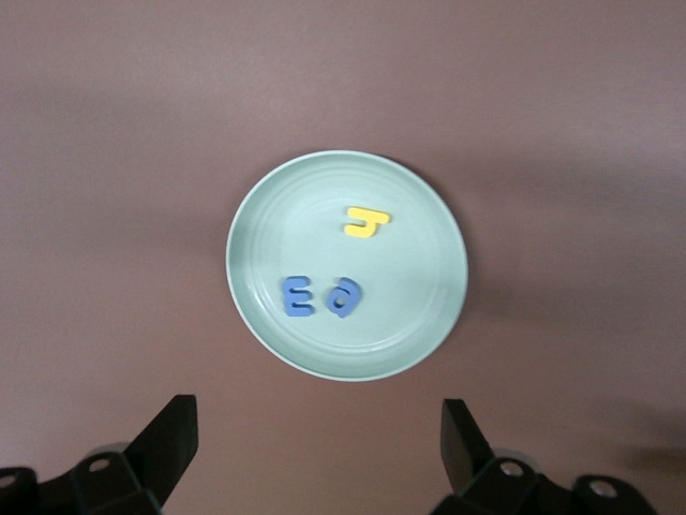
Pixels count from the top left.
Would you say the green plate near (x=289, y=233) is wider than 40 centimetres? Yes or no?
no
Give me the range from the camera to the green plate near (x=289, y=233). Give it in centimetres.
36.1 centimetres
